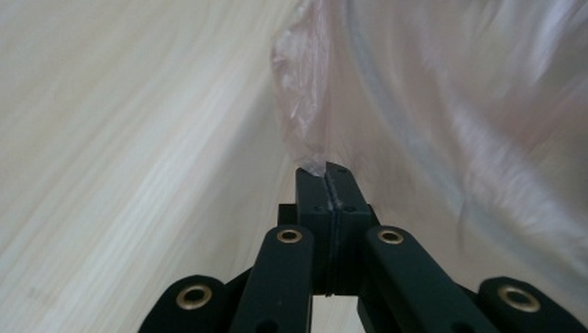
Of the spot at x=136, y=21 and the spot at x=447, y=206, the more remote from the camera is the spot at x=136, y=21.
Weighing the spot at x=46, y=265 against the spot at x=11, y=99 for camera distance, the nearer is the spot at x=46, y=265.
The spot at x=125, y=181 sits 0.219 m from the camera.
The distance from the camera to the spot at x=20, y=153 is 0.222 m.
